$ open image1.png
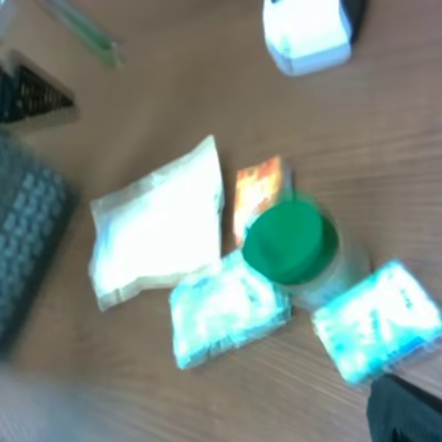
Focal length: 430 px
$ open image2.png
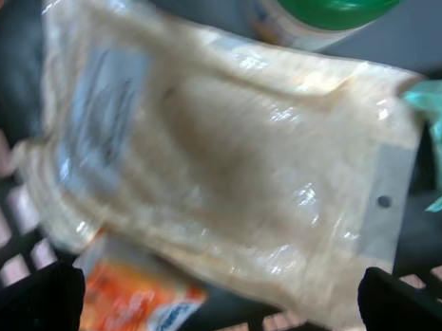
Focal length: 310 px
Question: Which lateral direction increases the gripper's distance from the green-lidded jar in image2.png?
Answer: left

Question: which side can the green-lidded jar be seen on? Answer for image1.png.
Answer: right

